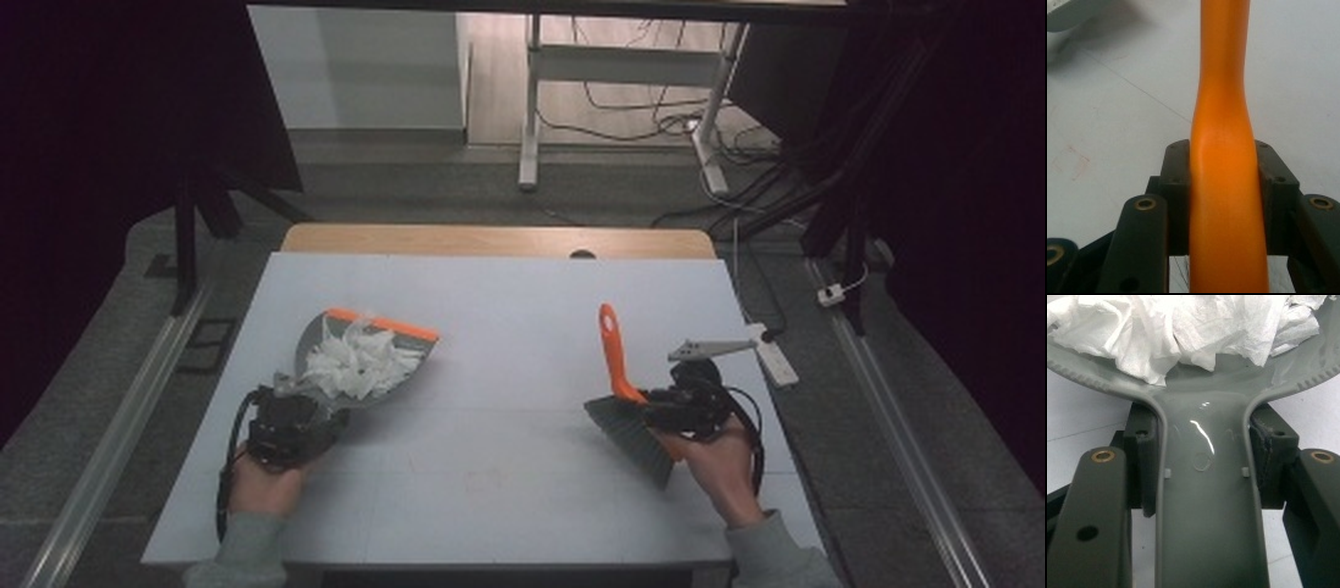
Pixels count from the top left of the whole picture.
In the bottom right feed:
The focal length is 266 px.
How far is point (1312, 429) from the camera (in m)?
0.154
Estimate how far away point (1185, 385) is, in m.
0.111
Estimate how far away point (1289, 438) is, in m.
0.075
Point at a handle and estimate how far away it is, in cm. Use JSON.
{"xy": [1205, 478], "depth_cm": 8.4}
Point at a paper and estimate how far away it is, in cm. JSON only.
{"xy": [1166, 326], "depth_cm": 9.6}
